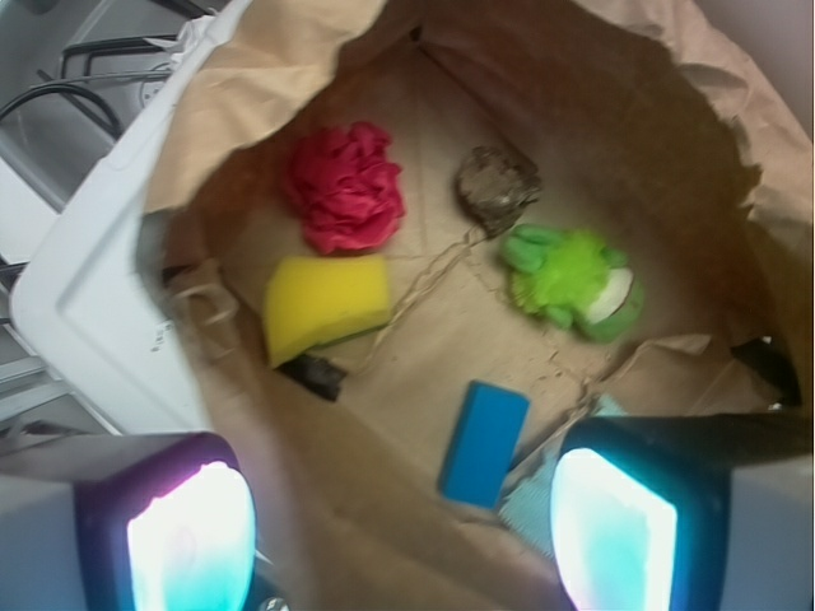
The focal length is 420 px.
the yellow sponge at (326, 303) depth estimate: 0.181 m
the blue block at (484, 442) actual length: 0.061 m
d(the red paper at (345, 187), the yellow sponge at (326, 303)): 0.050 m
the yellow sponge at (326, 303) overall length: 0.058 m
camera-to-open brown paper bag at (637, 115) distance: 0.161 m
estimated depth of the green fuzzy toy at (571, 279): 0.185 m
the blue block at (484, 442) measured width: 0.032 m
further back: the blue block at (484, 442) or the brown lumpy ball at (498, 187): the blue block
